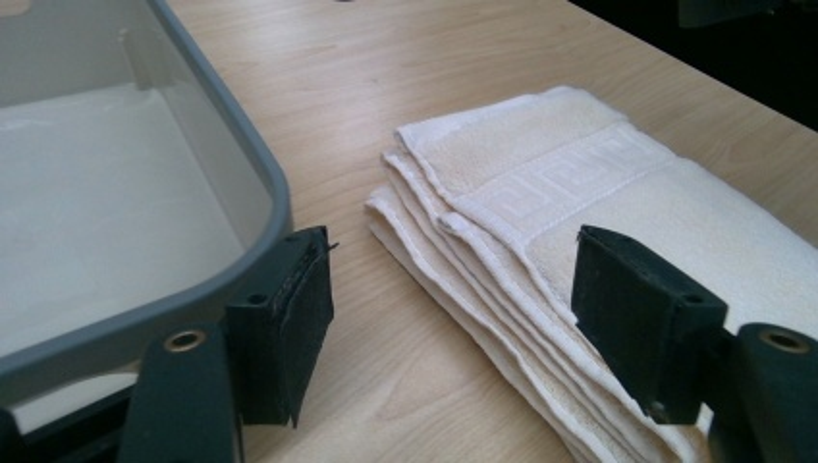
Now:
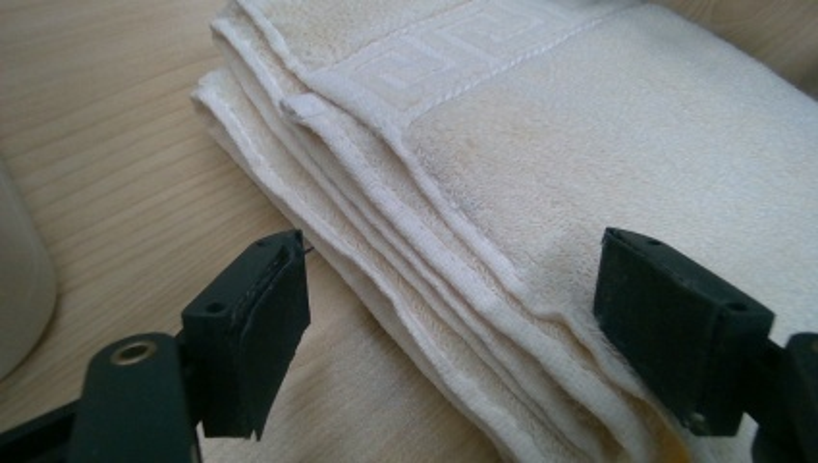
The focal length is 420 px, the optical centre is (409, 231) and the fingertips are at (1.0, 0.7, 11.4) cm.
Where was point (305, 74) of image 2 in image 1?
[451, 199]
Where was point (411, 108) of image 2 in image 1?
[529, 232]
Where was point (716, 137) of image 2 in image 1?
[731, 265]
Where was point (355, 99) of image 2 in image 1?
[491, 222]
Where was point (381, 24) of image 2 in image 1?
[496, 165]
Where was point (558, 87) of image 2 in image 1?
[621, 222]
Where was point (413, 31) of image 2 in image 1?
[519, 172]
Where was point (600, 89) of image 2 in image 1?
[650, 225]
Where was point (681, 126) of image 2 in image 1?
[706, 255]
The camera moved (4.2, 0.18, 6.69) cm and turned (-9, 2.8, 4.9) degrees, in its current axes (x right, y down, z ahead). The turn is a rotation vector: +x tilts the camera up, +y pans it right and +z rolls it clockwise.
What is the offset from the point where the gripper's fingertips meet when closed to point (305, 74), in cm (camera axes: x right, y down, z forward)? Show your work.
Same point in image 1: (451, 199)
Lens distortion: small
Without the rotation = (451, 199) rotated by (9, -2.8, -4.9) degrees = (425, 129)
Disparity in x = 425 - 305 = 120 px
Pixels from centre = 425 - 409 = 16 px
Depth = (focal length × move right - pixels from centre × move ahead) / disparity = (420 × 4.2 - 16 × 6.69) / 120 = (1764 - 107.04) / 120 = 1656.96 / 120 = 13.8 cm
Right of the camera = (x - centre x) × depth / focal length = (305 - 409) × 13.8 / 420 = -3.4 cm
Down from the camera = (y - centre y) × depth / focal length = (74 - 231) × 13.8 / 420 = -5.2 cm
Offset = (right, down, depth) - fingertips = (-3.4, -5.2, 13.8) - (1.0, 0.7, 11.4) = (-4.4, -5.9, 2.4) cm
Between the fingers? no
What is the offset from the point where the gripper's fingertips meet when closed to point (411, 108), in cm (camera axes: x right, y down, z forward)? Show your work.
Same point in image 1: (529, 232)
Lens distortion: small
Without the rotation = (529, 232) rotated by (9, -2.8, -4.9) degrees = (505, 157)
Disparity in x = 505 - 411 = 94 px
Pixels from centre = 505 - 409 = 96 px
Depth = (focal length × move right - pixels from centre × move ahead) / disparity = (420 × 4.2 - 96 × 6.69) / 94 = (1764 - 642.24) / 94 = 1121.76 / 94 = 11.9 cm
Right of the camera = (x - centre x) × depth / focal length = (411 - 409) × 11.9 / 420 = 0.1 cm
Down from the camera = (y - centre y) × depth / focal length = (108 - 231) × 11.9 / 420 = -3.5 cm
Offset = (right, down, depth) - fingertips = (0.1, -3.5, 11.9) - (1.0, 0.7, 11.4) = (-0.9, -4.2, 0.5) cm
Between the fingers? no
